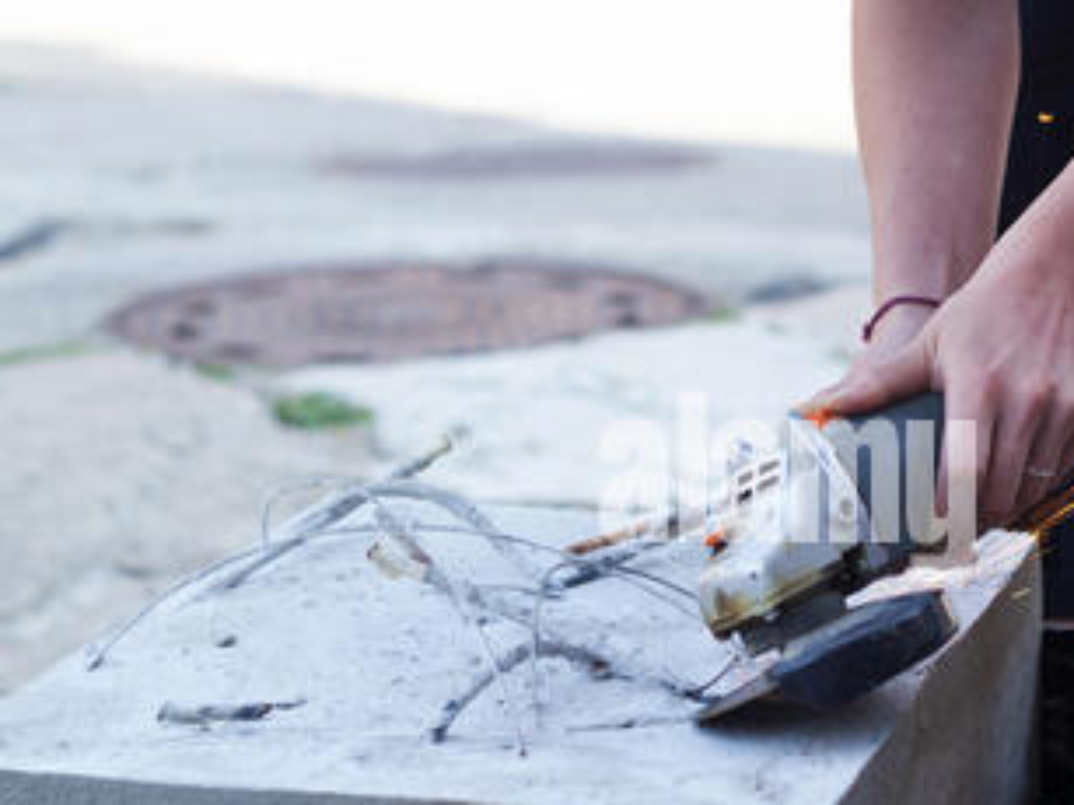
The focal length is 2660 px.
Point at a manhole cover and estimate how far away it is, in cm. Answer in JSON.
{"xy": [393, 313], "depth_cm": 316.2}
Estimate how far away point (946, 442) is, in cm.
125.9
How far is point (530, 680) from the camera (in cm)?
131.8
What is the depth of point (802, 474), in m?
1.25
